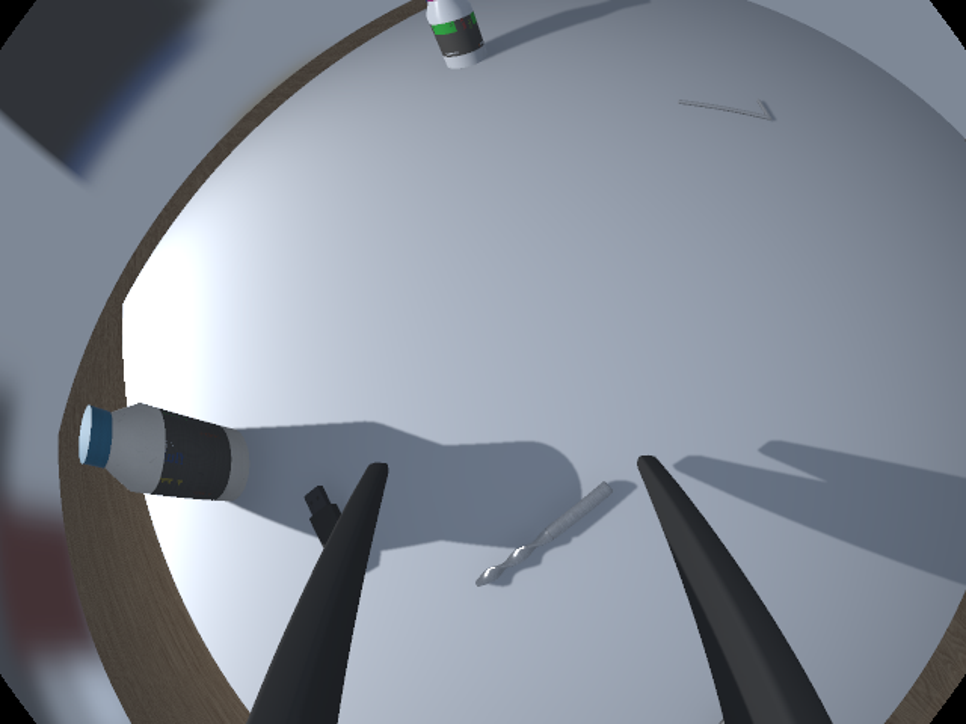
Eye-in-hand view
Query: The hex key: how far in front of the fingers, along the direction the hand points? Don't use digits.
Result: Fifteen centimetres.
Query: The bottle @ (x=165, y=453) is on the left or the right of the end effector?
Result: Left.
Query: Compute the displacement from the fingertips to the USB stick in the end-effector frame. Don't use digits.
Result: Left: nine centimetres / down: six centimetres / forward: two centimetres.
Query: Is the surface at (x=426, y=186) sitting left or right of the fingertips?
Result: Left.
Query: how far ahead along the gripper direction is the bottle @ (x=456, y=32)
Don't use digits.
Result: Twenty-six centimetres.
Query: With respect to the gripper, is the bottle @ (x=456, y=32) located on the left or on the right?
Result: Left.
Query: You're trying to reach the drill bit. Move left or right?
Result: Right.
